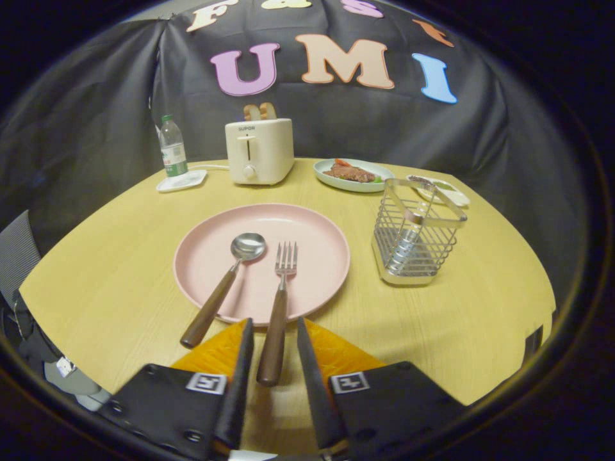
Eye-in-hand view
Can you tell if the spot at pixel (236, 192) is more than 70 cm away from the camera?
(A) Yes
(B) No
B

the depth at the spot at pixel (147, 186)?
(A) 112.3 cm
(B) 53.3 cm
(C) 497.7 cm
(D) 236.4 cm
B

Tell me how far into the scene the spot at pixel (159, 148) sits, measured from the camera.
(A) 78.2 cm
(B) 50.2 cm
A

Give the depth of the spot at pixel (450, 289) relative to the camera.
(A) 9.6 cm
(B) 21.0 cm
B

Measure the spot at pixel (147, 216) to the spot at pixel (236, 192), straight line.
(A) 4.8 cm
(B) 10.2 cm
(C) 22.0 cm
C

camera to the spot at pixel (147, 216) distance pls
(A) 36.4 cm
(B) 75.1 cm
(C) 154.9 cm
A

